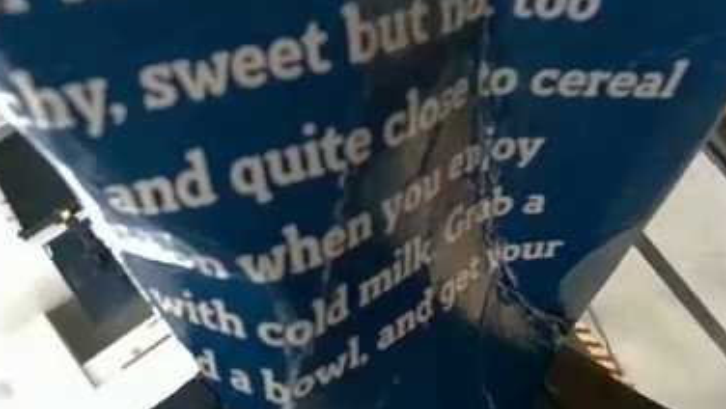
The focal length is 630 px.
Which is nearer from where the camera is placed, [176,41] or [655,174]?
[176,41]

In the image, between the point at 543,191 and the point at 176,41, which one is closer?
the point at 176,41

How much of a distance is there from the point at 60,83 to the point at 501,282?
1.87 inches

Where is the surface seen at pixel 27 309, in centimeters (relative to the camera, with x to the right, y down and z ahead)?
(-175.4, 55.0, 313.0)

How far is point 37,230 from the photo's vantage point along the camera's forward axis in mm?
3133

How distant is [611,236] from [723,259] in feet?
5.74

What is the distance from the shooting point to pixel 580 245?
67 mm

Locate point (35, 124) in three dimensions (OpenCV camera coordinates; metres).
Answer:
(-0.023, -0.006, 0.042)

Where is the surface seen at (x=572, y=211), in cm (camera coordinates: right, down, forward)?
(2.1, 0.1, 6.4)

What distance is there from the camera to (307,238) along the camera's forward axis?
51 mm

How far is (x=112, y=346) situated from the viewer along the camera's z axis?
10.931 feet

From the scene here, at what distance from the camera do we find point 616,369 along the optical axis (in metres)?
2.17

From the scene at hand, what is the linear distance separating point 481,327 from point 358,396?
0.01m

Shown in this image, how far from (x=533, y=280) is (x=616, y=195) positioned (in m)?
0.01

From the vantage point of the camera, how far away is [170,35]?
41 millimetres

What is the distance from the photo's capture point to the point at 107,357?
3309 millimetres

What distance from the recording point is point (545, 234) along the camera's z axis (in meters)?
0.07

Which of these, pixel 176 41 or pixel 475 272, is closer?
pixel 176 41

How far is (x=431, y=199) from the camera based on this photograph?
5.7cm

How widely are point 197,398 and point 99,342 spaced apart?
11.875ft
